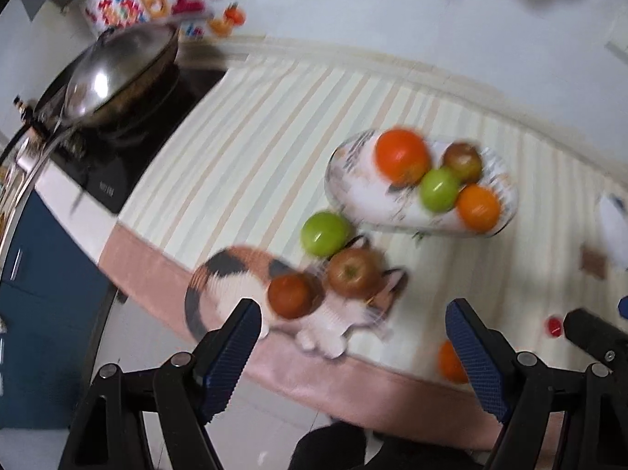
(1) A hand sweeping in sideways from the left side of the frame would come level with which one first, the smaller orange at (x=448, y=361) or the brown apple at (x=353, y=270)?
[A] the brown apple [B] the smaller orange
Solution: A
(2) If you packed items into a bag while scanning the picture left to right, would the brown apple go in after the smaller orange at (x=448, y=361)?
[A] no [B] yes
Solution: A
